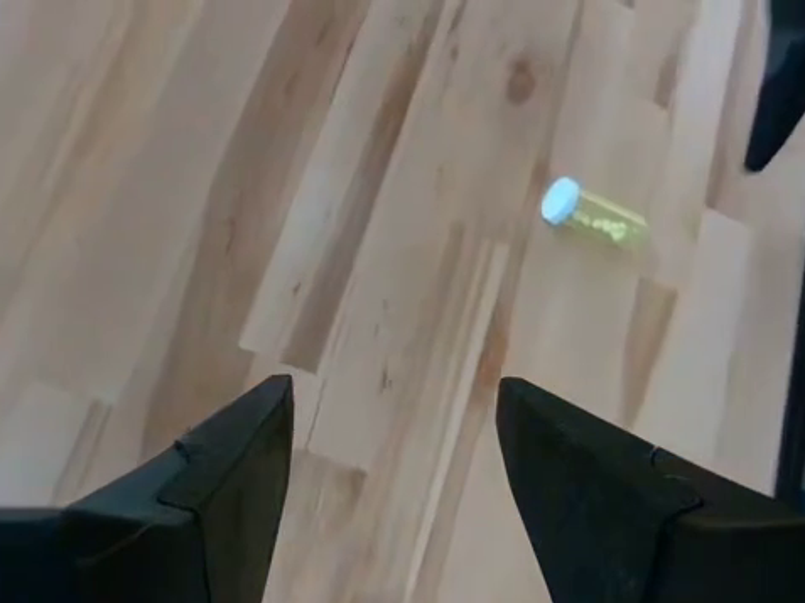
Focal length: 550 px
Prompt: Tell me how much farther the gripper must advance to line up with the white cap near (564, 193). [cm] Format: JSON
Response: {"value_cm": 23.4}

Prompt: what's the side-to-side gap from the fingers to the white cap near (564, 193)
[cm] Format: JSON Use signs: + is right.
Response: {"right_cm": 11.4}

